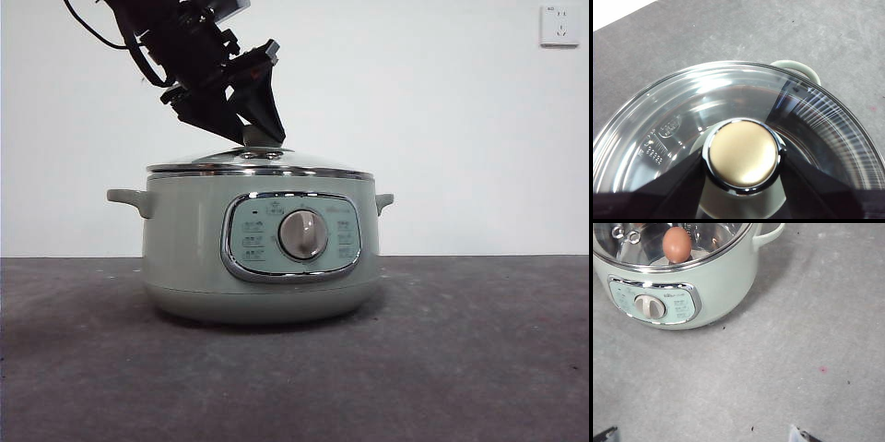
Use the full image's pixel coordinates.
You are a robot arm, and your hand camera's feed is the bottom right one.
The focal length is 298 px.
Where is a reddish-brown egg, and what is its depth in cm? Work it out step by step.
Position in the image: (677, 244)
Edge pixels: (662, 245), (691, 245)
Size in pixels = 691 - 662 = 29 px
Real size ~ 4.1 cm
Distance = focal length * real size / size in pixels = 298 * 4.1 / 29 = 42.1 cm
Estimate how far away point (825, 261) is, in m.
0.504
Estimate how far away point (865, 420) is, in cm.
38.6
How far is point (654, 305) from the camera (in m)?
0.376
